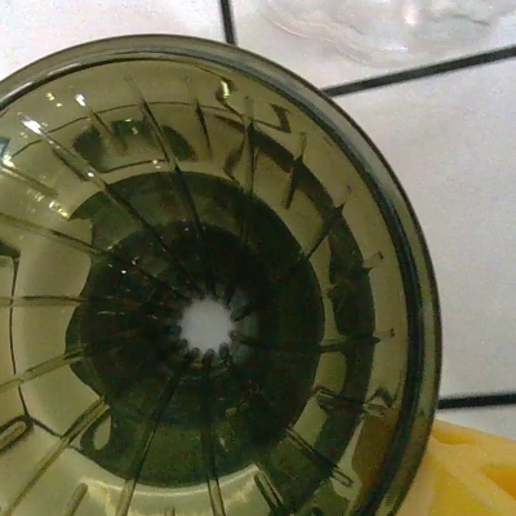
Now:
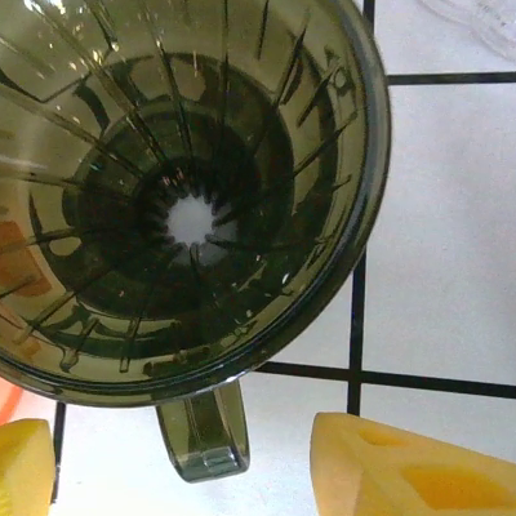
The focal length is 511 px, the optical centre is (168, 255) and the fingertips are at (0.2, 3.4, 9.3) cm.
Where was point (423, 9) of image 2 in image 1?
[284, 35]
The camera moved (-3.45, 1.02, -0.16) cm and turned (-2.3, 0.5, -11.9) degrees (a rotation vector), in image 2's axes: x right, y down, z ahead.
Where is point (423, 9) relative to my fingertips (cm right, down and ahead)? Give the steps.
Same point in image 1: (284, 35)
Lens distortion: small
Corrected for the turn = (284, 35) rotated by (2.3, -0.5, 11.9) degrees = (327, 40)
Shift in x = 327 - 423 = -96 px
Pixels from centre = 327 - 168 = 159 px
Depth = (focal length · move right - pixels from centre · move ahead) / shift = (511 · (-3.45) - 159 · (-0.16)) / (-96) = (-1762.95 - (-25.44)) / (-96) = -1737.51 / (-96) = 18.1 cm
Right of the camera ≈ 9.2 cm
Down from the camera ≈ -8.8 cm
From the fingertips = (right, down, depth) - fingertips = (9.2, -8.8, 18.1) - (0.2, 3.4, 9.3) = (9.0, -12.2, 8.8) cm
Between the fingers? no
